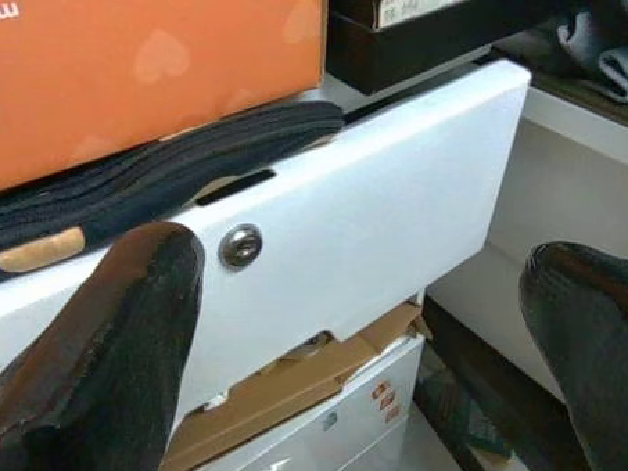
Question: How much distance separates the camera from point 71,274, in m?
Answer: Roughly 0.208 metres.

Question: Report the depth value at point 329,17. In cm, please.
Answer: Roughly 23.8 centimetres.

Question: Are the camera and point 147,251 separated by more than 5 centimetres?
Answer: yes

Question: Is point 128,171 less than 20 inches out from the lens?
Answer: yes

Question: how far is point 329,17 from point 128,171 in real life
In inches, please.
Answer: The distance is about 4.2 inches.

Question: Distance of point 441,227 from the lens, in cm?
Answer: 35.6 centimetres.

